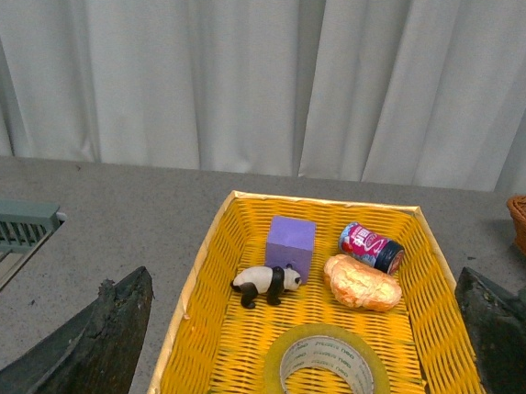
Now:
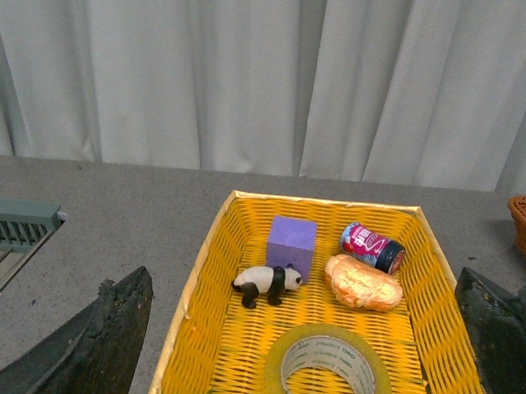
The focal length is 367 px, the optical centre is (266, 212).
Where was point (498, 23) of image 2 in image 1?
[497, 23]
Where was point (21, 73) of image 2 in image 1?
[20, 74]
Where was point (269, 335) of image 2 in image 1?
[268, 335]
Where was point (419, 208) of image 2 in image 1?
[418, 208]
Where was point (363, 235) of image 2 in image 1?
[363, 235]
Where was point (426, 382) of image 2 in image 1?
[425, 382]
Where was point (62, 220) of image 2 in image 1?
[62, 221]
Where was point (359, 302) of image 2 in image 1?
[358, 302]
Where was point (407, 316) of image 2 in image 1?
[406, 316]
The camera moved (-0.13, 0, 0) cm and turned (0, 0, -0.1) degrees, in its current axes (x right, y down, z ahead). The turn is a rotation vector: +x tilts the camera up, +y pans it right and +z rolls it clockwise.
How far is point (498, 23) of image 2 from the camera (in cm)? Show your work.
Same point in image 1: (497, 23)
Lens distortion: small
Corrected for the turn = (497, 23) rotated by (0, 0, 0.1) degrees = (497, 23)
Disparity in x = 497 - 498 = -1 px, too small to triangulate
Depth by eye ≈ 57.0 cm
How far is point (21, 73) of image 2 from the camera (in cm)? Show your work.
Same point in image 1: (20, 74)
Lens distortion: small
Corrected for the turn = (20, 74) rotated by (0, 0, 0.1) degrees = (20, 74)
Disparity in x = 20 - 21 = -1 px, too small to triangulate
Depth by eye ≈ 65.7 cm
